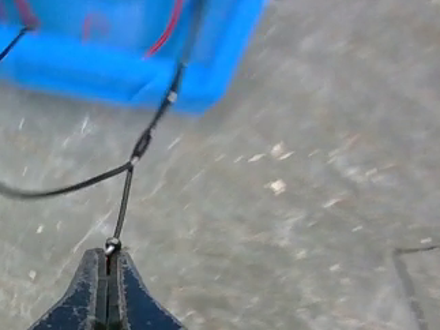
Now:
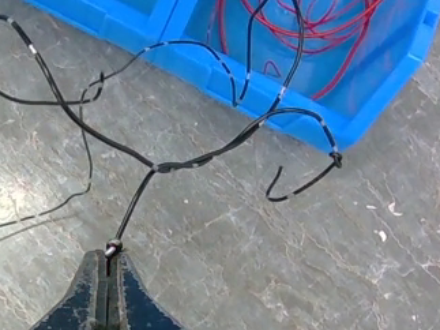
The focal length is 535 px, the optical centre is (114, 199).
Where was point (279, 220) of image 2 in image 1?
[160, 210]
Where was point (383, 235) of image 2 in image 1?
[277, 186]
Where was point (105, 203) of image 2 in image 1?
out of view
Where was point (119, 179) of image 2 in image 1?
out of view
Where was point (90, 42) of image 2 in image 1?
out of view
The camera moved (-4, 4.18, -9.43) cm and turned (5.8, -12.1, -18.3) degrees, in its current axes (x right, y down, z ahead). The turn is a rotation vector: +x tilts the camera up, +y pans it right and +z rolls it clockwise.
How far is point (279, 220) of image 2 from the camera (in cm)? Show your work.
Match in image 1: (160, 210)
Lens distortion: small
Corrected for the turn = (160, 210) rotated by (-5.8, 12.1, 18.3) degrees = (262, 299)
Parallax in y = 299 - 220 = 79 px
Pixels from centre = 299 - 199 = 100 px
Depth = (focal length * move down - pixels from centre * move ahead) / parallax = (535 * 4.18 - 100 * (-9.43)) / 79 = (2236.3 - (-943)) / 79 = 3179.3 / 79 = 40.2 cm
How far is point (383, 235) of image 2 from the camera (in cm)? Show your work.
Match in image 1: (277, 186)
Lens distortion: small
Corrected for the turn = (277, 186) rotated by (-5.8, 12.1, 18.3) degrees = (397, 317)
Parallax in y = 317 - 235 = 82 px
Pixels from centre = 317 - 199 = 118 px
Depth = (focal length * move down - pixels from centre * move ahead) / parallax = (535 * 4.18 - 118 * (-9.43)) / 82 = (2236.3 - (-1112.74)) / 82 = 3349.04 / 82 = 40.8 cm
